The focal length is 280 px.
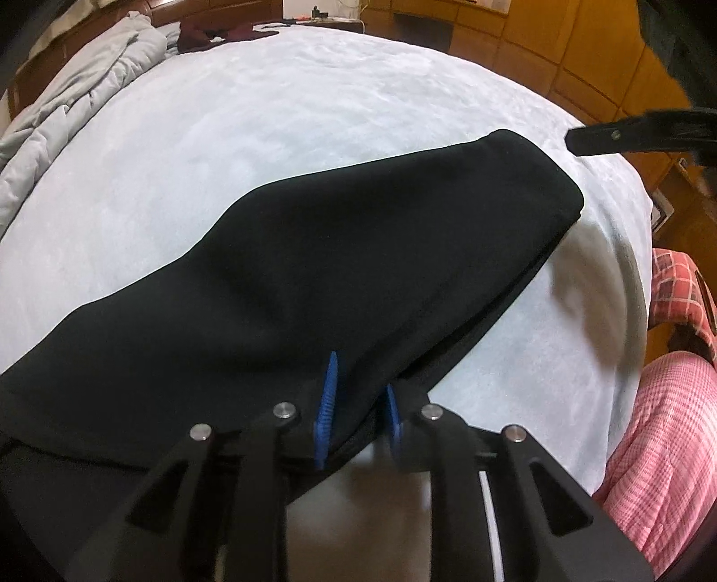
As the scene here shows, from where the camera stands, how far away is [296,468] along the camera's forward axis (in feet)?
0.20

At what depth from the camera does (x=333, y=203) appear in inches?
5.89

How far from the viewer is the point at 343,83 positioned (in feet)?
1.18

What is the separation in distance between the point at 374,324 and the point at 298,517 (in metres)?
0.11

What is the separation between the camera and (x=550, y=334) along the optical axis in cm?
15.3

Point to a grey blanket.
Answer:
(72, 117)

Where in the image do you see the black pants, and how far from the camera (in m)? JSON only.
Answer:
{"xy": [313, 278], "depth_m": 0.139}

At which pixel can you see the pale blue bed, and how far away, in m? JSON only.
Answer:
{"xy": [313, 117], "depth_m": 0.284}

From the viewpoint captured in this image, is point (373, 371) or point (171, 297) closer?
point (373, 371)

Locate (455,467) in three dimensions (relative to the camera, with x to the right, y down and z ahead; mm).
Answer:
(23, 41, 54)

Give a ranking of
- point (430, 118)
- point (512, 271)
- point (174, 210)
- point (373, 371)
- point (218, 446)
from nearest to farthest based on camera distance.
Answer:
1. point (218, 446)
2. point (373, 371)
3. point (512, 271)
4. point (174, 210)
5. point (430, 118)

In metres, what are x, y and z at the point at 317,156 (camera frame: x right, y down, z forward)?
(-0.041, -0.132, 0.237)

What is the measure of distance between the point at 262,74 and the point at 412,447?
627 mm

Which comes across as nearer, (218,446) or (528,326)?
(218,446)

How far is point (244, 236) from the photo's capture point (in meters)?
0.14

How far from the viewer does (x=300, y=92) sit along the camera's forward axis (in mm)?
336

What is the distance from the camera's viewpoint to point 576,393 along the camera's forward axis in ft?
0.44

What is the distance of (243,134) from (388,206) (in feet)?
0.76

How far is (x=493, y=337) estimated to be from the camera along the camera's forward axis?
152mm

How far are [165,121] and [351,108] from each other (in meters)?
0.32
